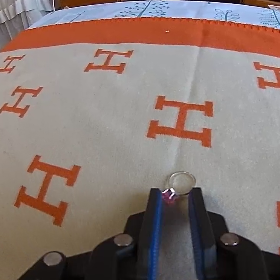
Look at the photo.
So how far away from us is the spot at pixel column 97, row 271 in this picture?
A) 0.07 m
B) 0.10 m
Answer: A
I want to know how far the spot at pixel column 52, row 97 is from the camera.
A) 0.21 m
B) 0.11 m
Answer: A
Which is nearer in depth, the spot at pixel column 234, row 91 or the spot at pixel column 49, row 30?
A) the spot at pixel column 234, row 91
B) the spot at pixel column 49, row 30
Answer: A
